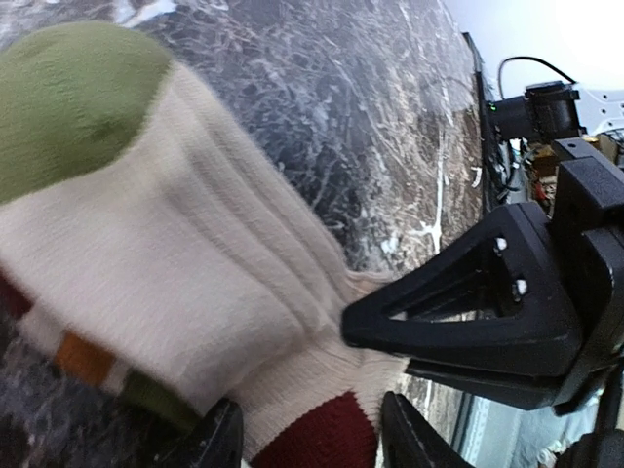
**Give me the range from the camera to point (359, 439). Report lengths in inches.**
3.2

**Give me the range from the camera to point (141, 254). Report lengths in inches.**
2.9

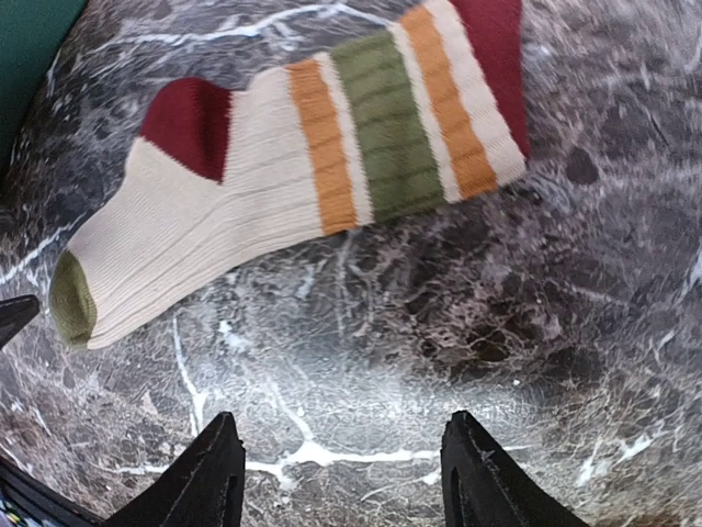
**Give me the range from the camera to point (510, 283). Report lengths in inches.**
5.7

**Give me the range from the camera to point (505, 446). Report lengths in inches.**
5.7

